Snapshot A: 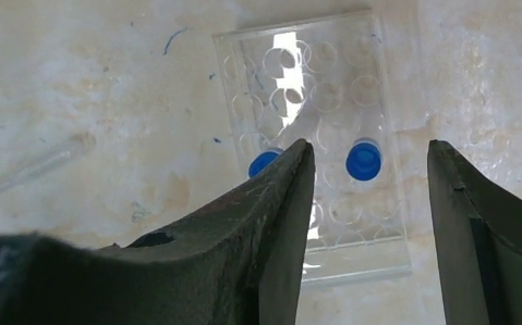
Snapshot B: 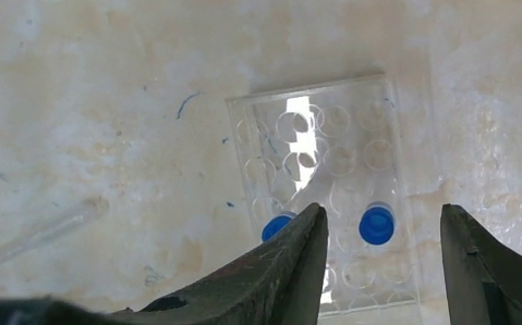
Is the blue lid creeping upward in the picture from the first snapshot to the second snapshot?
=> no
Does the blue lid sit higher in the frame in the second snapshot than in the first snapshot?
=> no
